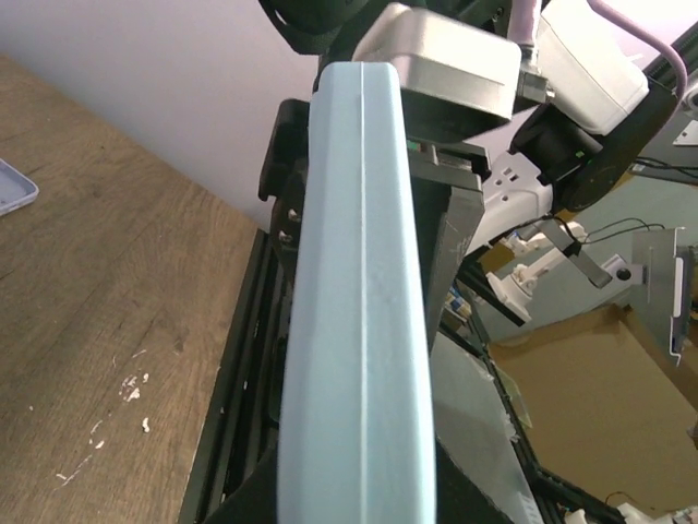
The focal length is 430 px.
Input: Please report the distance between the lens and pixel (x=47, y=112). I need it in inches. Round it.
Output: 21 in.
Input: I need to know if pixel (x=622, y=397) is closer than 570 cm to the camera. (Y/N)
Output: Y.
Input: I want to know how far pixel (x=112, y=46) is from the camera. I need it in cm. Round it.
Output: 59 cm.
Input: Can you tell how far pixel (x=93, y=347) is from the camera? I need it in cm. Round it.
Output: 35 cm.
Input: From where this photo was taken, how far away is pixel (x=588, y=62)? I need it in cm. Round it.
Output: 30 cm.
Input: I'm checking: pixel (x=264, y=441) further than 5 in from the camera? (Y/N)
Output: N.
